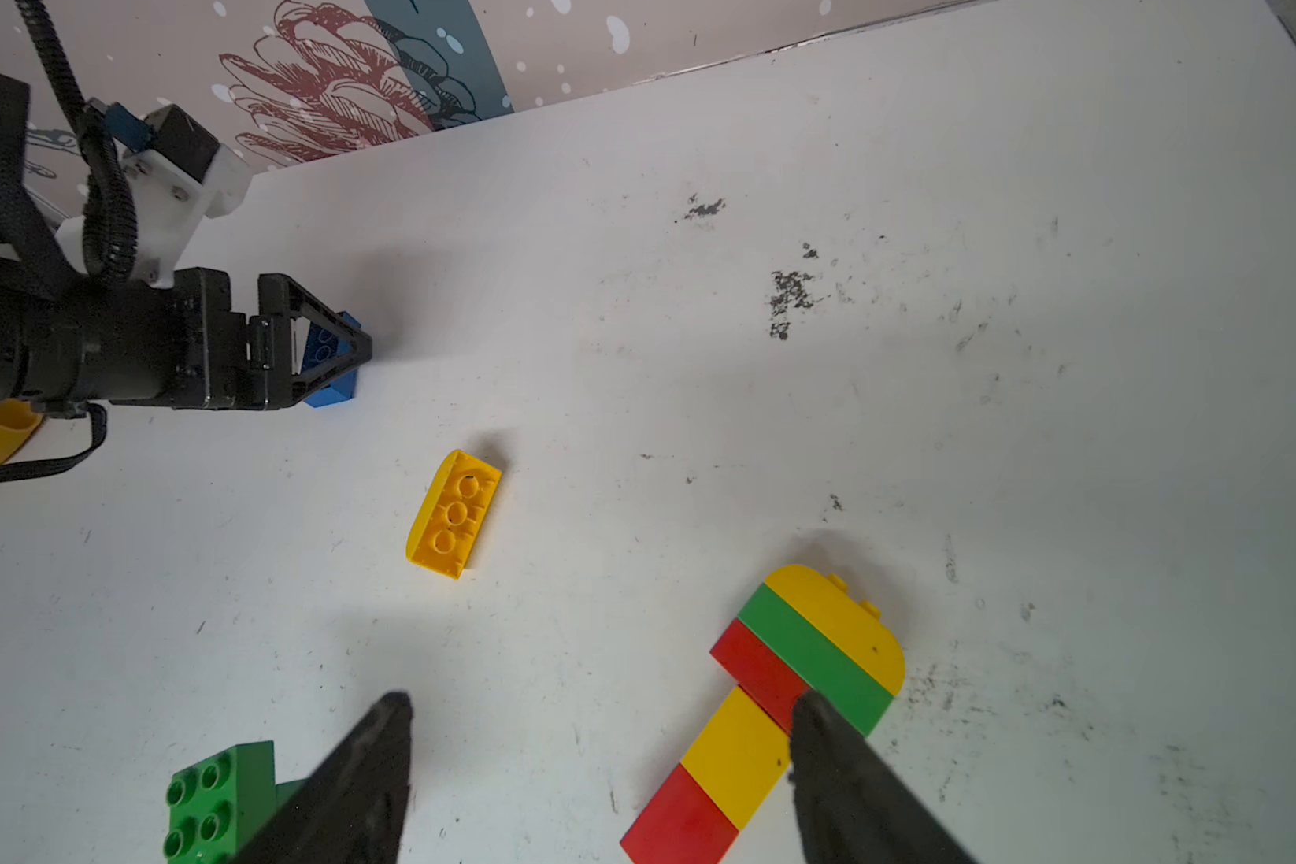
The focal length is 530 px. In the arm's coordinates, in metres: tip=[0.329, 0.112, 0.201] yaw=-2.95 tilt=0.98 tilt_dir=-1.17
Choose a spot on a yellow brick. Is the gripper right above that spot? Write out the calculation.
Yellow brick: at (738, 754)
Spot straight below the gripper: (709, 717)
Gap right in the picture ~ 0.011 m
Gap up in the picture ~ -0.012 m
Picture right, in the arm's axes = (cos(yaw), sin(yaw)) = (cos(-2.95), sin(-2.95)) = (-0.982, -0.190)
Picture up, in the arm's axes = (-sin(yaw), cos(yaw)) = (0.190, -0.982)
Move = gap right * picture right + gap up * picture up = 0.011 * (-0.982, -0.190) + (-0.012) * (0.190, -0.982) = (-0.013, 0.010) m
Goal = tip + move = (0.329, 0.112) + (-0.013, 0.010) = (0.316, 0.122) m
Length of the move = sqrt((-0.013)**2 + 0.010**2) = 0.016 m
Lined up (within 0.02 m)? 0.016 < 0.02, so yes
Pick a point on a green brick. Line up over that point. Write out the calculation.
Green brick: at (770, 617)
Spot straight below the gripper: (709, 717)
Gap right in the picture ~ 0.031 m
Gap up in the picture ~ 0.037 m
Picture right, in the arm's axes = (cos(yaw), sin(yaw)) = (cos(-2.95), sin(-2.95)) = (-0.982, -0.190)
Picture up, in the arm's axes = (-sin(yaw), cos(yaw)) = (0.190, -0.982)
Move = gap right * picture right + gap up * picture up = 0.031 * (-0.982, -0.190) + 0.037 * (0.190, -0.982) = (-0.023, -0.042) m
Goal = tip + move = (0.329, 0.112) + (-0.023, -0.042) = (0.306, 0.070) m
Length of the move = sqrt((-0.023)**2 + (-0.042)**2) = 0.048 m
Lined up to begin with (within 0.02 m)? 0.048 >= 0.02, so no
